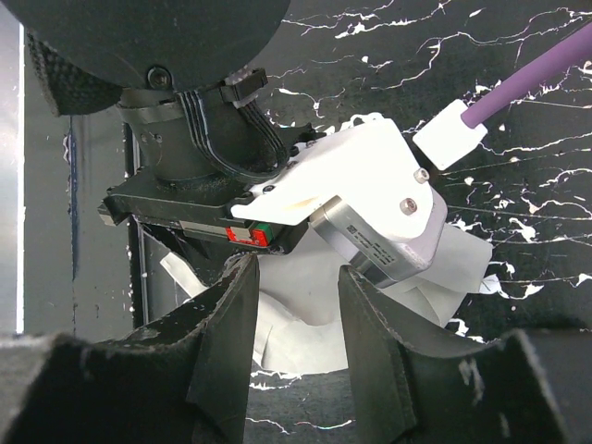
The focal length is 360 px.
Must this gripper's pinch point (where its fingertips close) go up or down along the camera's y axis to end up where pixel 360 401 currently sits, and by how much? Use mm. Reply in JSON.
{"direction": "down", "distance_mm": 25}

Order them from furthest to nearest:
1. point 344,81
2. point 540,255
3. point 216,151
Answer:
point 344,81, point 540,255, point 216,151

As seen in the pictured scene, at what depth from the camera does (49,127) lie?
37.3cm

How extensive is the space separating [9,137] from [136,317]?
25.0 centimetres

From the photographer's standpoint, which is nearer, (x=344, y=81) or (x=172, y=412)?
(x=172, y=412)

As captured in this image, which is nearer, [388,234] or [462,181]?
[388,234]

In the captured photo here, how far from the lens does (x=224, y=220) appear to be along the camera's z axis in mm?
144

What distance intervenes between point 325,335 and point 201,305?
0.204 meters

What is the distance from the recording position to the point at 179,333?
78 millimetres

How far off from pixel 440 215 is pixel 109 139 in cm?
33.9

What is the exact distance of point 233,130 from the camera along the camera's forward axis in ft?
0.485

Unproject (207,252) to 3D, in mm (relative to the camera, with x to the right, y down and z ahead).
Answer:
(-54, 15, 214)

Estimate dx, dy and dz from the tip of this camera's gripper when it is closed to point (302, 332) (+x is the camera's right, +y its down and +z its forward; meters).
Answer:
(0.004, 0.066, 0.140)

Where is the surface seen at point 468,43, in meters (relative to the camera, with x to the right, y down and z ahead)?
(0.138, -0.149, 0.294)

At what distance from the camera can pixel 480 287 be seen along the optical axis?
265mm

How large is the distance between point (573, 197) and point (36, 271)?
1.540 ft

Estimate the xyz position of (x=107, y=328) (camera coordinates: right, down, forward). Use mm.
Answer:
(-174, 93, 326)

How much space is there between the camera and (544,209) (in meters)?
0.263

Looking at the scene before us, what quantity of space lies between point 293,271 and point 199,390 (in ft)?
0.756

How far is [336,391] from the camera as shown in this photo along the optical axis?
0.909ft

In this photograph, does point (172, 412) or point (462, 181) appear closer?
point (172, 412)

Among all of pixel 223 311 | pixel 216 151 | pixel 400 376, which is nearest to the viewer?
pixel 400 376

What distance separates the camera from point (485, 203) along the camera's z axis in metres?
0.273

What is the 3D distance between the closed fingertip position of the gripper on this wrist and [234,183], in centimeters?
4.5

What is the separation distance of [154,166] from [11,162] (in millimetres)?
330

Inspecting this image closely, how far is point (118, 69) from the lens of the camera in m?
0.091

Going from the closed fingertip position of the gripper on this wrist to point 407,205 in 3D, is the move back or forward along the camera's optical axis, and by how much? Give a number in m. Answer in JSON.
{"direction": "back", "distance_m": 0.032}
